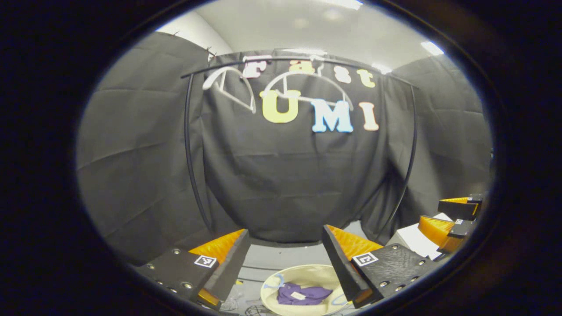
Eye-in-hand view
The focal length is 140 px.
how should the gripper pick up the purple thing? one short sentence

Pinch a raised fold of it and lift slowly, keeping the fingers clear of the container's rim.

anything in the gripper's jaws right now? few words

No, nothing gripped

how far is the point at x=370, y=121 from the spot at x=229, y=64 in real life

Roughly 1.211 metres.

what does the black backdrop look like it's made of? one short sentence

It looks like draped, creased fabric.

